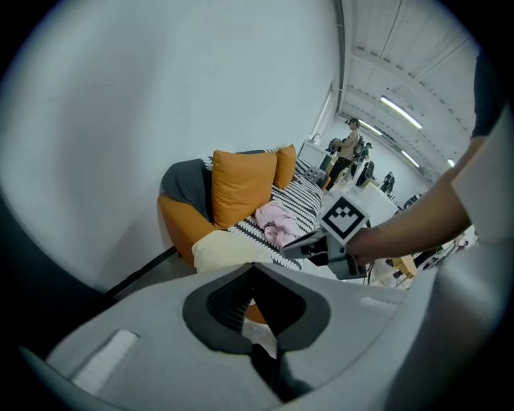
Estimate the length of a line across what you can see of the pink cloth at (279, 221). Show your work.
True span: about 17.6 cm
Edges: (264, 232), (291, 214)
Apparent span = sqrt((291 - 264)^2 + (232 - 214)^2) = 32 px
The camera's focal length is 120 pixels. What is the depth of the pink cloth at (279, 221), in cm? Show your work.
Depth = focal length * true span / apparent span = 120 * 17.6 / 32 = 66.0 cm
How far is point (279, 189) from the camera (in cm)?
109.3
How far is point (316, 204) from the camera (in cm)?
107.9
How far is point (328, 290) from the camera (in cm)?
5.2
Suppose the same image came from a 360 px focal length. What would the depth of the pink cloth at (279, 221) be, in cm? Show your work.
Depth = focal length * true span / apparent span = 360 * 17.6 / 32 = 198.0 cm
